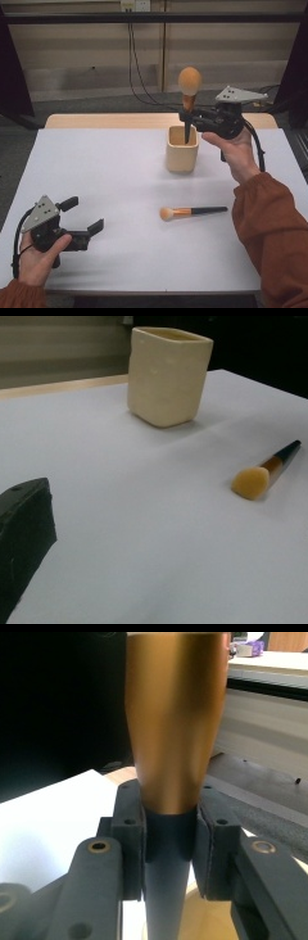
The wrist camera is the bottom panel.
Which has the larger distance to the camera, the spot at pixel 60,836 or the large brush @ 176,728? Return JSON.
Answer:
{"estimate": "spot at pixel 60,836"}
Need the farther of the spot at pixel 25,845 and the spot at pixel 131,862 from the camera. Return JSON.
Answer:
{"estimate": "spot at pixel 25,845"}
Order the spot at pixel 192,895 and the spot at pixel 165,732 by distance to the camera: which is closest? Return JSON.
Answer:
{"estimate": "spot at pixel 165,732"}
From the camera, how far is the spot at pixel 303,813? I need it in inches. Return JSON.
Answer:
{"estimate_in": 59.5}
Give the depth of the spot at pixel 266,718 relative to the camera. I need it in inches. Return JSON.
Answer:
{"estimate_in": 54.0}
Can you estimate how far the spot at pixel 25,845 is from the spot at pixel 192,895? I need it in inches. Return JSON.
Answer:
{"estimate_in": 11.5}
